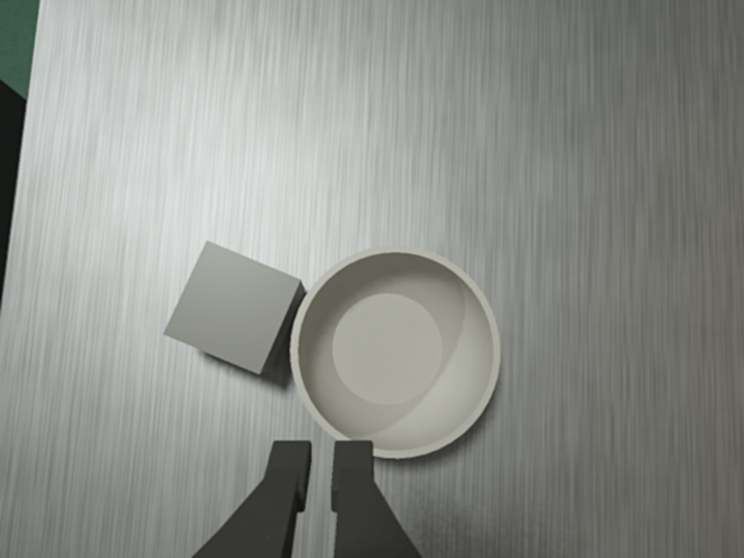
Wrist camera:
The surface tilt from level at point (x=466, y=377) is 66°.
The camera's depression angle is 82°.
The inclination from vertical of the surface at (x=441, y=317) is 44°.
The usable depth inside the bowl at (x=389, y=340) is 0.05 m.
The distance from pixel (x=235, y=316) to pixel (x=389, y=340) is 0.11 m.
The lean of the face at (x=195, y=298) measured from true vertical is 90°.
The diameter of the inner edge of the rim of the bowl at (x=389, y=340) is 0.12 m.
